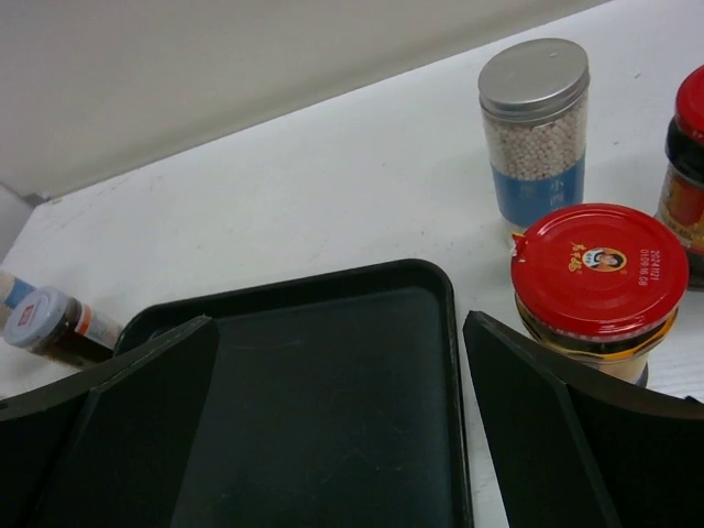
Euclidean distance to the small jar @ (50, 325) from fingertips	36.0 cm
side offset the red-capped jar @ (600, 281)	right by 10.4 cm
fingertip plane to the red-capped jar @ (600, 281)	2.5 cm
